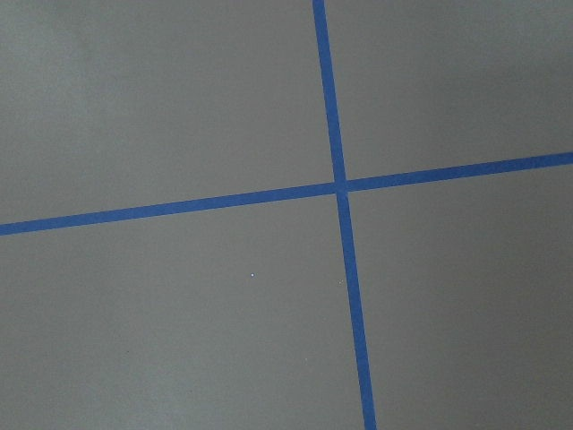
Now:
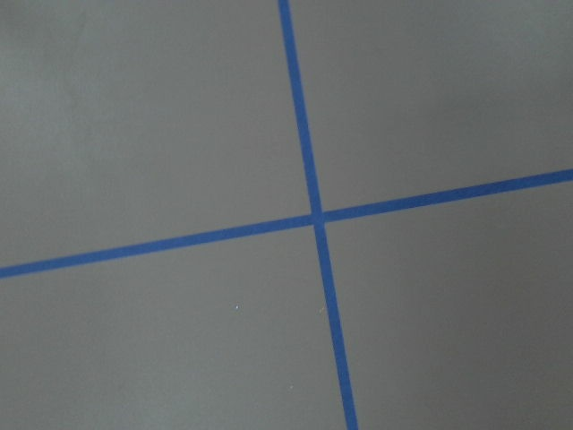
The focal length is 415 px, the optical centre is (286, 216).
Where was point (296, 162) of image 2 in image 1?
[321, 127]
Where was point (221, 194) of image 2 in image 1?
[240, 158]
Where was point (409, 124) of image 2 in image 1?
[442, 90]
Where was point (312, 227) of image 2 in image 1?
[334, 195]
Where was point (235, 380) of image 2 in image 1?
[249, 350]
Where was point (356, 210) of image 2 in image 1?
[382, 180]
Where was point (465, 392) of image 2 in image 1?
[485, 372]
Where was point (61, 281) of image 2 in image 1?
[70, 243]
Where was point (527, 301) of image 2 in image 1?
[556, 281]
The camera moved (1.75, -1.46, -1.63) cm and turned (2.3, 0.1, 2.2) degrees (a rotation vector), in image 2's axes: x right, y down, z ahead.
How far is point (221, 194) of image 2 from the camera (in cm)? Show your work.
In image 1: (240, 158)
Lens distortion: small
Without the rotation = (240, 158) rotated by (-2.3, -0.1, -2.2) degrees = (238, 177)
Parallax in x = 238 - 221 = 17 px
Pixels from centre = 238 - 286 = -48 px
Depth = (focal length * move right - pixels from centre * move ahead) / parallax = (415 * 1.75 - (-48) * (-1.63)) / 17 = (726.25 - 78.24) / 17 = 648.01 / 17 = 38.1 cm
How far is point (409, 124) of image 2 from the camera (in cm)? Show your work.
In image 1: (442, 90)
Lens distortion: small
Without the rotation = (442, 90) rotated by (-2.3, -0.1, -2.2) degrees = (435, 102)
Parallax in x = 435 - 409 = 26 px
Pixels from centre = 435 - 286 = 149 px
Depth = (focal length * move right - pixels from centre * move ahead) / parallax = (415 * 1.75 - 149 * (-1.63)) / 26 = (726.25 - (-242.87)) / 26 = 969.12 / 26 = 37.3 cm
